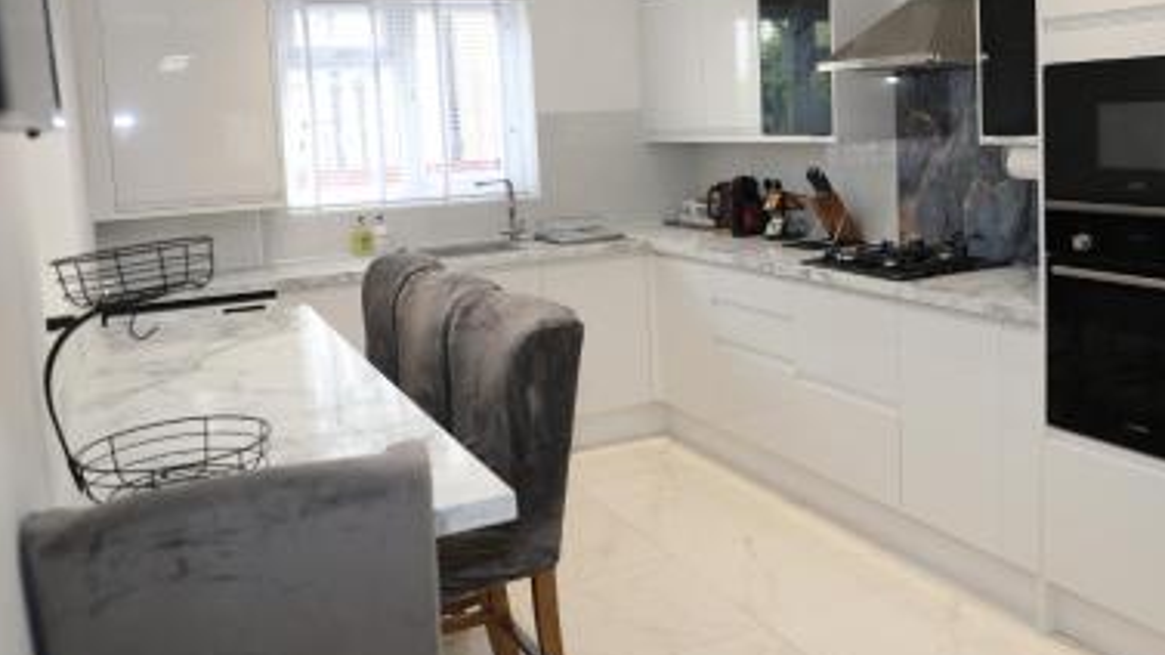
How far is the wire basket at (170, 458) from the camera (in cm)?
181.8
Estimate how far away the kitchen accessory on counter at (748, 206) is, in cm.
473.0
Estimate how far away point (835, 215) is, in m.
4.309
